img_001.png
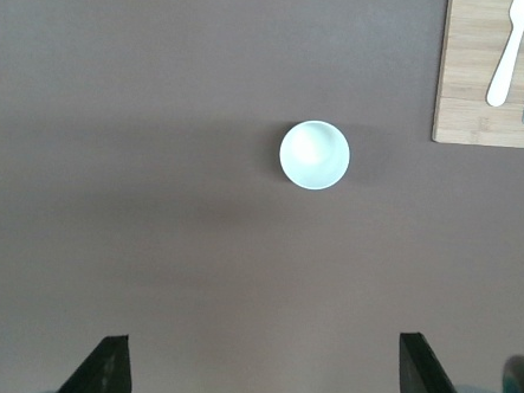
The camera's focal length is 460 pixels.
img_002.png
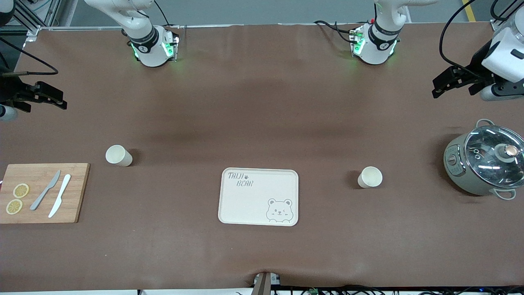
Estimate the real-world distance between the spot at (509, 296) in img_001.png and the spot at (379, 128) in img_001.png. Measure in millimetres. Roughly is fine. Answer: approx. 294 millimetres
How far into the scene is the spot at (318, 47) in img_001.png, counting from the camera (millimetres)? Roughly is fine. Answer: approx. 540 millimetres
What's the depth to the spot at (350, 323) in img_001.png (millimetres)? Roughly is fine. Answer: approx. 633 millimetres
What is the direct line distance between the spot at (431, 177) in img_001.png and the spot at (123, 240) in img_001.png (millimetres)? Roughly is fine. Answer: approx. 411 millimetres
